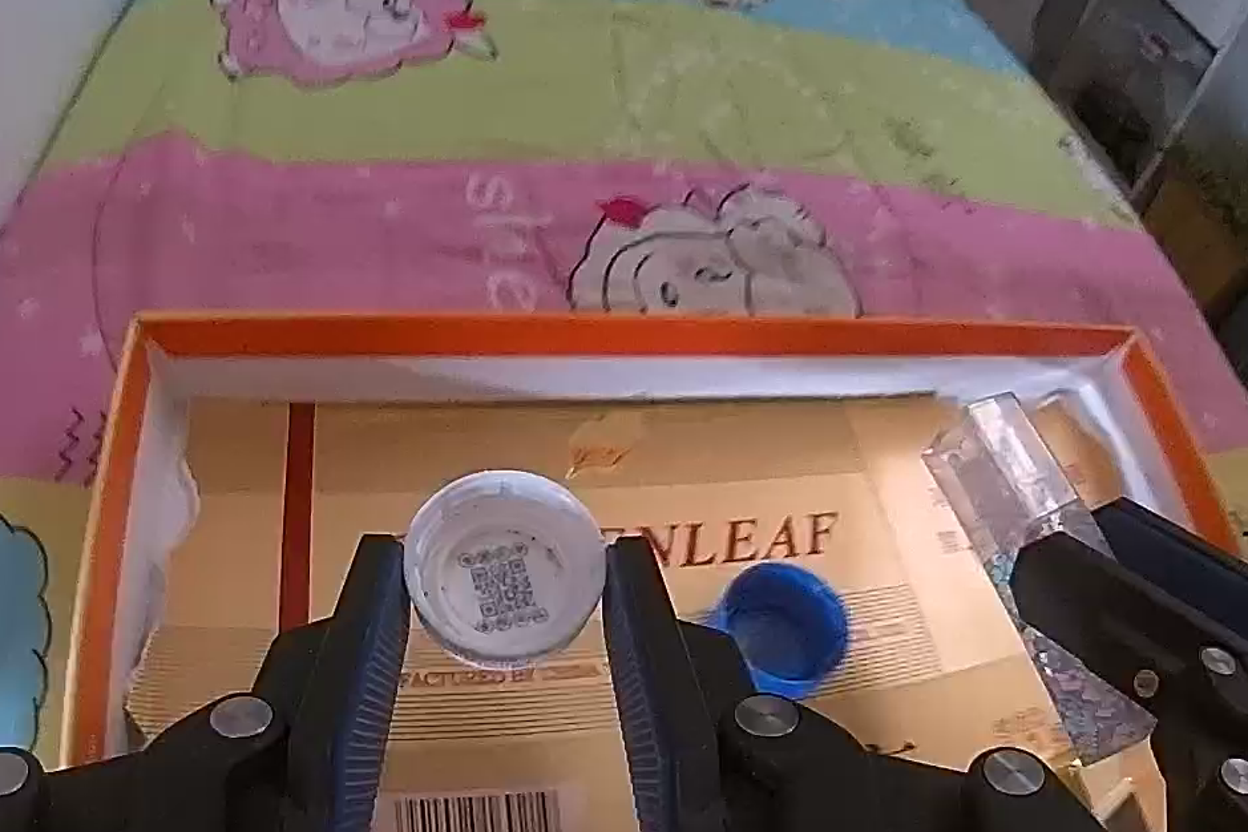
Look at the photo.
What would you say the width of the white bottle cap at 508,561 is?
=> Approx. 3.0 cm
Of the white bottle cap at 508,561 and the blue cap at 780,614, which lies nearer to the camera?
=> The white bottle cap
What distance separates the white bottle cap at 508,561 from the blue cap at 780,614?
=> Approx. 8.1 cm
